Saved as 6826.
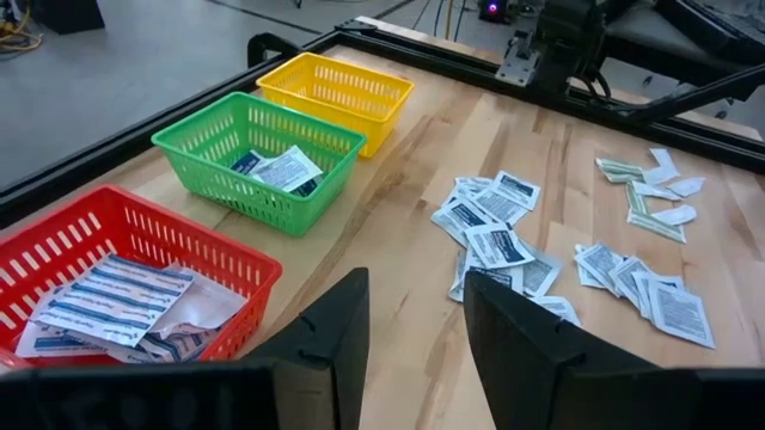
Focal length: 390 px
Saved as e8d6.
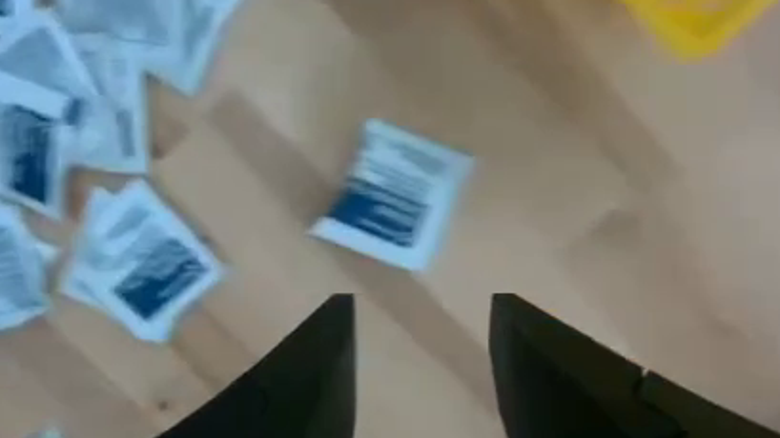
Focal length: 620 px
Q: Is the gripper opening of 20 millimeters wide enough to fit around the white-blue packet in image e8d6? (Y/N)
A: N
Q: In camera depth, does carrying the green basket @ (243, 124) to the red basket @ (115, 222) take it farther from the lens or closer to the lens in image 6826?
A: closer
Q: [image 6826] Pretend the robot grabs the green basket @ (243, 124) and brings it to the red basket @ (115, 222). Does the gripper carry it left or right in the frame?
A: left
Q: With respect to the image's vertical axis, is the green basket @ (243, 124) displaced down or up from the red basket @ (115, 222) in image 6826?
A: up
